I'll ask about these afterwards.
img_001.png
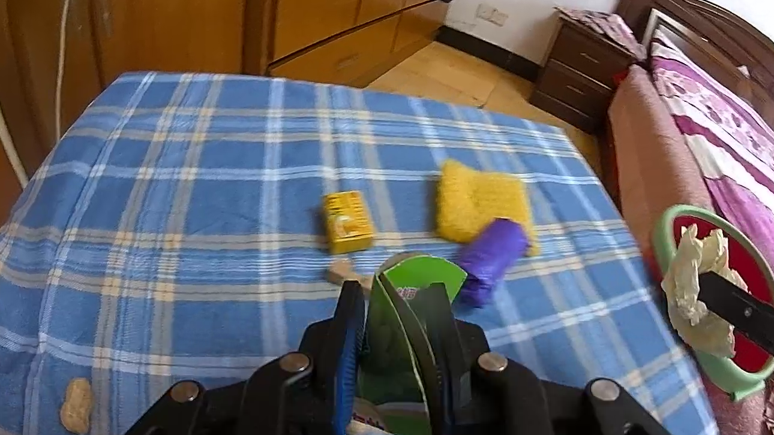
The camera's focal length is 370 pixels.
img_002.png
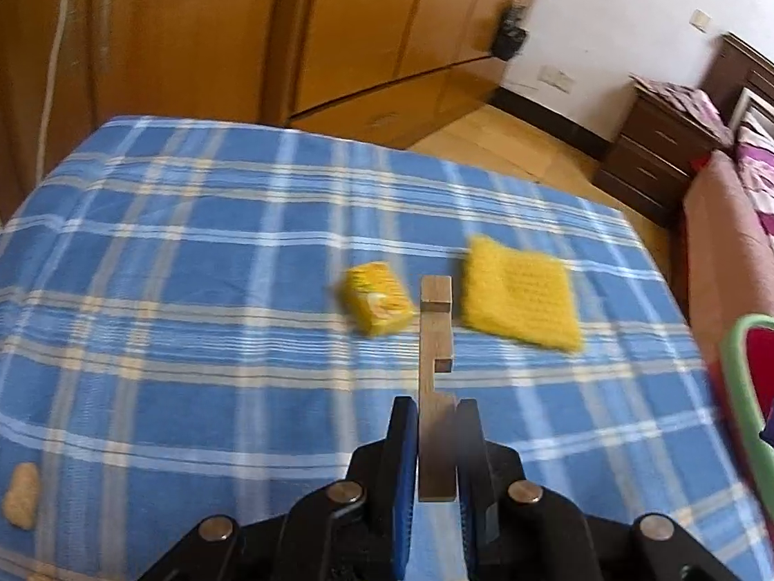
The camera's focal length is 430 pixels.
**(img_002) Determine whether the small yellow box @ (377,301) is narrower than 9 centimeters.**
Yes.

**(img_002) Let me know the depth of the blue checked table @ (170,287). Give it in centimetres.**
About 21.0 centimeters.

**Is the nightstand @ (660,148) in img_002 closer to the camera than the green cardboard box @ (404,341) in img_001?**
No.

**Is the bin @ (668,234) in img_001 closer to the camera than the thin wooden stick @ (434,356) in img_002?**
No.

